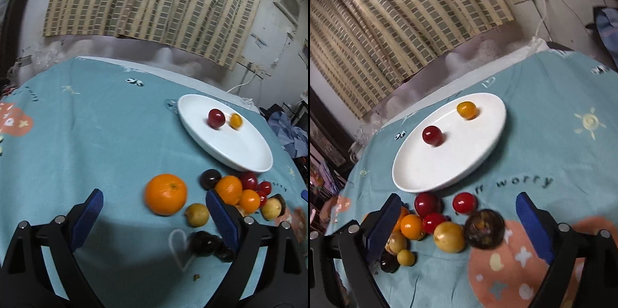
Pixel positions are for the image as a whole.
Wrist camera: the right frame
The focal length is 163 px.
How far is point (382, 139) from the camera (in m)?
0.623
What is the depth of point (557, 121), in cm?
19.3
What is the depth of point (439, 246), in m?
0.156
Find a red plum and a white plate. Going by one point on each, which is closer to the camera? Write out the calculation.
Red plum: pixel (432, 135), depth: about 32.2 cm
White plate: pixel (435, 174), depth: about 28.2 cm
Depths: 28.2 < 32.2
Answer: white plate
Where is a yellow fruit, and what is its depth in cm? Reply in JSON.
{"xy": [449, 237], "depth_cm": 15.5}
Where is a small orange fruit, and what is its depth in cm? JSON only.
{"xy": [466, 110], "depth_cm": 32.8}
